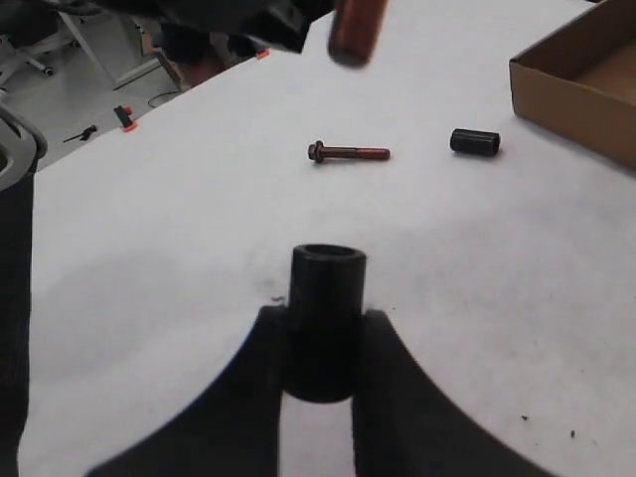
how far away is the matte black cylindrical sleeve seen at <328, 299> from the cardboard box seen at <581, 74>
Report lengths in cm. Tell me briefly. Best guess: 37.3 cm.
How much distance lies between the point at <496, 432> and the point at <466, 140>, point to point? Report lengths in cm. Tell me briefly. Around 20.8 cm, point to point.
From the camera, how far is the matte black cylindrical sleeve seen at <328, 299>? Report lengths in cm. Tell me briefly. 10.7 cm from the camera.
